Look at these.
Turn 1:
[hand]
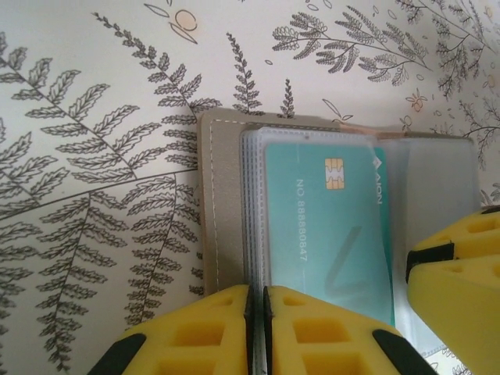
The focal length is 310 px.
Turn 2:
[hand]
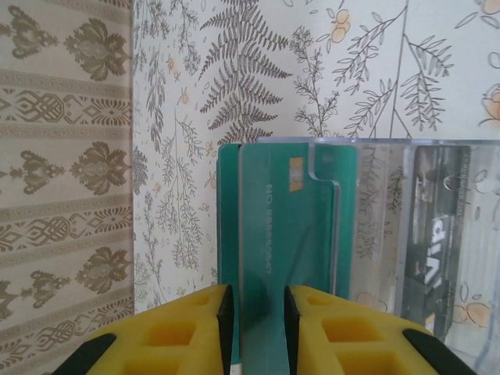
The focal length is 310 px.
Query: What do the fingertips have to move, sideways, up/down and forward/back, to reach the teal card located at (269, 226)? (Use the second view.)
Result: Right 4 millimeters, then up 19 millimeters, then forward 11 millimeters.
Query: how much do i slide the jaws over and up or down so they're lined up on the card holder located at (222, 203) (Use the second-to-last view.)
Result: Left 11 millimeters, then up 26 millimeters.
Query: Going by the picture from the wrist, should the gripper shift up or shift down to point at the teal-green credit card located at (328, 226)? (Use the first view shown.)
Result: Up.
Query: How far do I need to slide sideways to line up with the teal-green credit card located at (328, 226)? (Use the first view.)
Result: Right 25 millimeters.
